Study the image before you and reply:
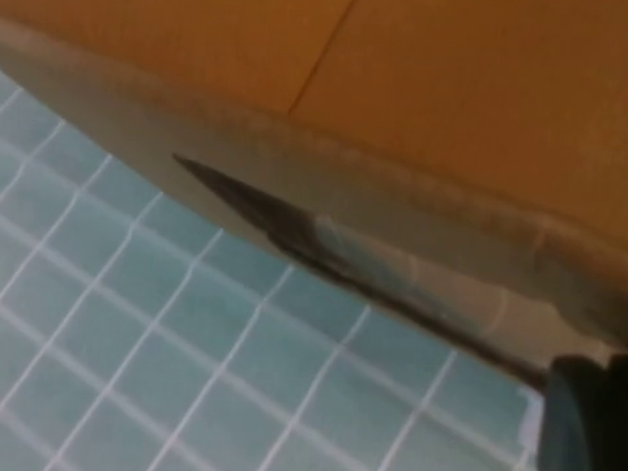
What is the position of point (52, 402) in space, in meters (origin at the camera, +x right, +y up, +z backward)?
(-0.139, -0.089, -0.417)

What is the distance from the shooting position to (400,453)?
0.355m

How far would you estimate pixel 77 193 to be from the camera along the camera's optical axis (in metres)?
0.481

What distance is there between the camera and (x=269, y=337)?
400 mm

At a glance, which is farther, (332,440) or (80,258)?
(80,258)

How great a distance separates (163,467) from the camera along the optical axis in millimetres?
383

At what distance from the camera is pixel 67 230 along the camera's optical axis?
470 millimetres

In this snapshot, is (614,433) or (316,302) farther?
(316,302)

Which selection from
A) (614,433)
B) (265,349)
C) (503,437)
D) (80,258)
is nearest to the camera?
(614,433)

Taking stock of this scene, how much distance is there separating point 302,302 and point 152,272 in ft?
0.303

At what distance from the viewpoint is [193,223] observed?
17.59 inches

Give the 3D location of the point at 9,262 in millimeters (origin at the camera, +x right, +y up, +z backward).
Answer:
(-182, -16, -470)

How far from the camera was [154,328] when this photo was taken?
1.385ft

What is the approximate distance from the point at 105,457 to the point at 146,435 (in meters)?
0.024

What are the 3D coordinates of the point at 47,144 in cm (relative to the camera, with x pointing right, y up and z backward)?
(-17.1, 5.9, -50.8)

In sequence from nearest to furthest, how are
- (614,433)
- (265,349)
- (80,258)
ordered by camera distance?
(614,433) < (265,349) < (80,258)

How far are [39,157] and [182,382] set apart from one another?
0.194m

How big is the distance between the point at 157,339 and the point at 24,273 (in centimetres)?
10.4

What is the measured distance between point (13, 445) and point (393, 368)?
0.204 metres

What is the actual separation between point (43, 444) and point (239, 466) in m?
0.110

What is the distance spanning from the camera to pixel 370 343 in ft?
1.260

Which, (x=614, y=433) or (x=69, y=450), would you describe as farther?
(x=69, y=450)

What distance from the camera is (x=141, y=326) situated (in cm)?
42.4
